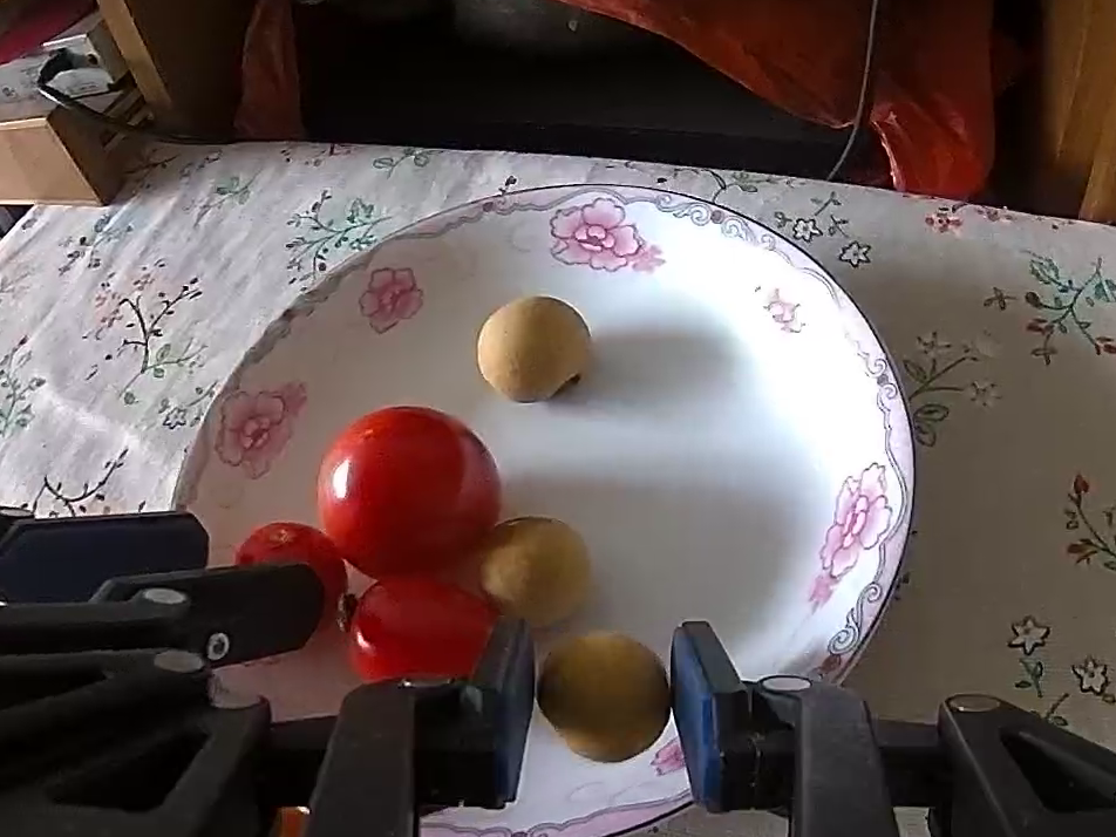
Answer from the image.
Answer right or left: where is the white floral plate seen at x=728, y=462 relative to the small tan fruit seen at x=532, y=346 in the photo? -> Right.
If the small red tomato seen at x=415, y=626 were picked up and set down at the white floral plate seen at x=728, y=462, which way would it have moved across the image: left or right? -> Right.
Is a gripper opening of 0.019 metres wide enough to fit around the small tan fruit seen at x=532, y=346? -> No.
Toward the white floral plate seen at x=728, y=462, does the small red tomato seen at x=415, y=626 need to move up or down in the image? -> Up.
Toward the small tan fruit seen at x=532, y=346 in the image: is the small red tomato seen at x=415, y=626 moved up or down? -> Up.
